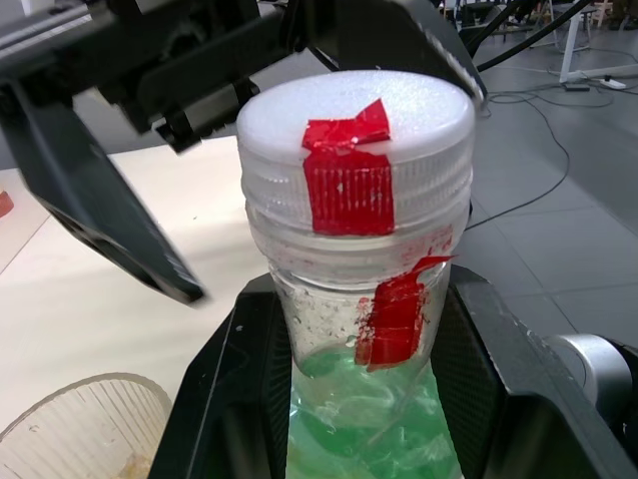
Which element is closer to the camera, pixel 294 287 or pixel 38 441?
pixel 294 287

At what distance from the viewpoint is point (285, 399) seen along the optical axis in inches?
2.66

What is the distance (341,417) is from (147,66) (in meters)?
0.103

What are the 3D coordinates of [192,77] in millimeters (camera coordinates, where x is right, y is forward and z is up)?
(-37, 116, 48)

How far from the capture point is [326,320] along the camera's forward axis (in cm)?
6.7

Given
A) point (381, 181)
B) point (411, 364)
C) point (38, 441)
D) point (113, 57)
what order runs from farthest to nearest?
point (38, 441) → point (113, 57) → point (411, 364) → point (381, 181)

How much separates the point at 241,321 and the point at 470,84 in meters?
0.065

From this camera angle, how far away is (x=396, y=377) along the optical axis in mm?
76

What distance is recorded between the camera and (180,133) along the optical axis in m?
0.130

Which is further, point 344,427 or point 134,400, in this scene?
point 134,400

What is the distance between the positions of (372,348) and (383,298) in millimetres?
12

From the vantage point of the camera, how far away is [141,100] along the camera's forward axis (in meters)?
0.112

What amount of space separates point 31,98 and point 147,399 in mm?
120

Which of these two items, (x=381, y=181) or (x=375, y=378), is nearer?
(x=381, y=181)

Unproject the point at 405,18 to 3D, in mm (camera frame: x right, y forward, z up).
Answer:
(17, 79, 44)

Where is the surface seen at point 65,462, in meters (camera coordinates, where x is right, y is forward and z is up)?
(-0.103, 0.159, -0.091)

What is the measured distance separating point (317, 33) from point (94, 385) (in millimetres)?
161

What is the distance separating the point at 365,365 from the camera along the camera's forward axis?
0.239 ft

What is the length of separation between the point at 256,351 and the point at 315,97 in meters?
0.041

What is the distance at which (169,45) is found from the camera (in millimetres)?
107

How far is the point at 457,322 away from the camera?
66 millimetres

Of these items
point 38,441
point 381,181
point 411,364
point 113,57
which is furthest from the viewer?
point 38,441

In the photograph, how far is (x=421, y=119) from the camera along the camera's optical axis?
0.056m
